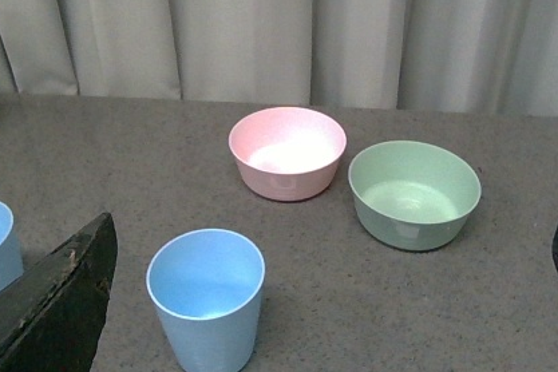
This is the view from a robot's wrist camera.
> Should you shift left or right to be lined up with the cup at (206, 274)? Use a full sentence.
Horizontally, the cup at (206, 274) is offset from the gripper to the left.
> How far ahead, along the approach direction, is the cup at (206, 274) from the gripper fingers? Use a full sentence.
Only counting the approach direction, the cup at (206, 274) is forward of the fingertip plane by 206 mm.
